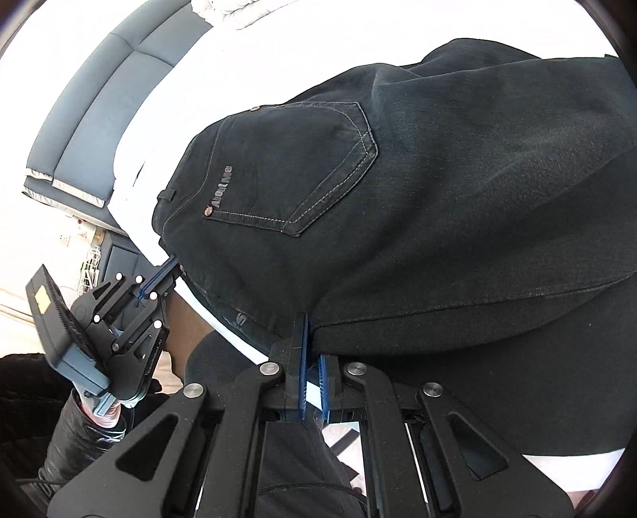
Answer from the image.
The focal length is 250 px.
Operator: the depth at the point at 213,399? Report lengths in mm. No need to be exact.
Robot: 68 millimeters
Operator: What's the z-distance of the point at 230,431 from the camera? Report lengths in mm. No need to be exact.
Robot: 51 millimeters
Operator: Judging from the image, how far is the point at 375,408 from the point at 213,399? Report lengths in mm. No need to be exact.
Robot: 53 millimeters
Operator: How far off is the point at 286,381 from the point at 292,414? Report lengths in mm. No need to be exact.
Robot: 13 millimeters
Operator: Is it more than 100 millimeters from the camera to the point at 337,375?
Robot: no
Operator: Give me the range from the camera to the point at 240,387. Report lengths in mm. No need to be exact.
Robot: 70 millimeters
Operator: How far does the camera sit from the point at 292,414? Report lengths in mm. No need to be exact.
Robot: 70 millimeters
